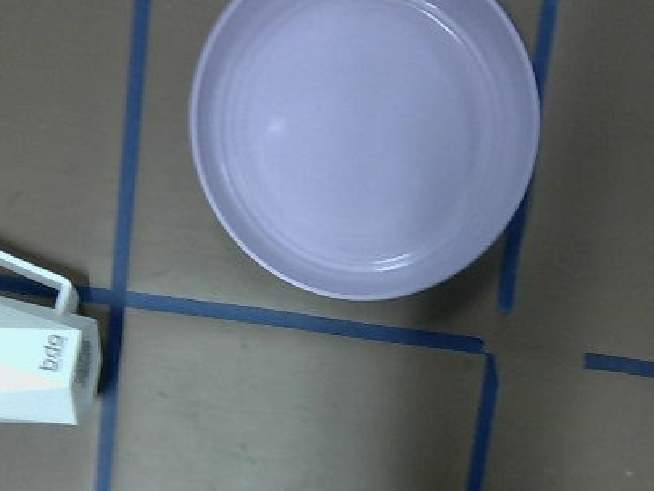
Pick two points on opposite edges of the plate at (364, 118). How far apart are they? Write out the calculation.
Physical size ≈ 19.8 cm
Edges: (190, 134), (537, 134)
Size in the image = 537 - 190 = 347 px
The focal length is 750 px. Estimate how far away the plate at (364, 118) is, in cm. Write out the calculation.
Depth = focal length · physical size / size in the image = 750 · 19.8 / 347 = 42.8 cm
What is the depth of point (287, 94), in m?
0.44
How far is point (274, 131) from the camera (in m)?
0.45
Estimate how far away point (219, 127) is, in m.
0.44
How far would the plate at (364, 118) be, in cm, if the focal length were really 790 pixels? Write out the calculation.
Depth = focal length · physical size / size in the image = 790 · 19.8 / 347 = 45.1 cm
